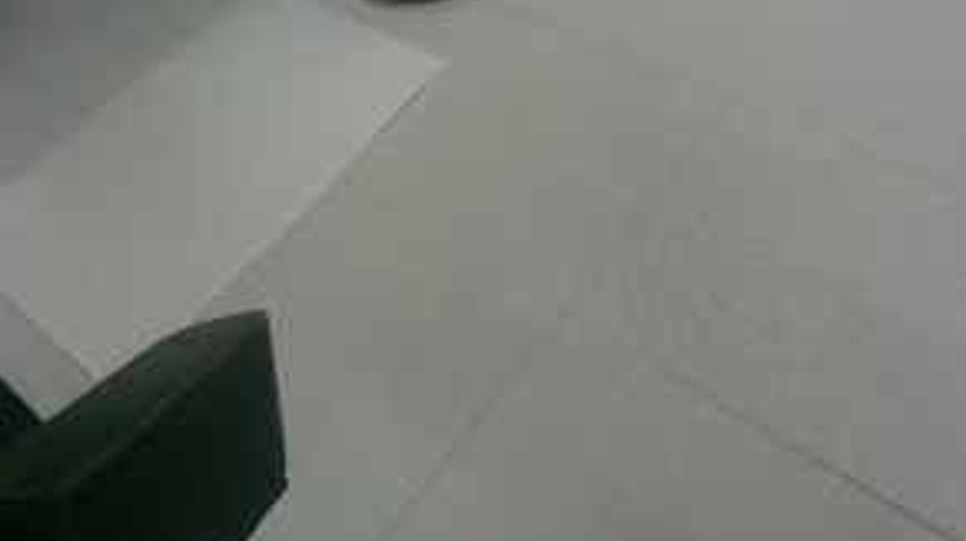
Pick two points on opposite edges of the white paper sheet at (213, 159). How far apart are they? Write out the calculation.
True size: about 14.8 cm
Edges: (26, 311), (373, 31)
Size in pixels = sqrt((373 - 26)^2 + (311 - 31)^2) = 446 px
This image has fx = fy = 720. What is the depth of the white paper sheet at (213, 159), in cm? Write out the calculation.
Depth = focal length * true size / size in pixels = 720 * 14.8 / 446 = 23.9 cm
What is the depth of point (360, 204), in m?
0.23
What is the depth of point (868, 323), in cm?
18.7
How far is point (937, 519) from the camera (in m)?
0.16
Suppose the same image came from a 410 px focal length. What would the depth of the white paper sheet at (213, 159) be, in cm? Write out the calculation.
Depth = focal length * true size / size in pixels = 410 * 14.8 / 446 = 13.6 cm
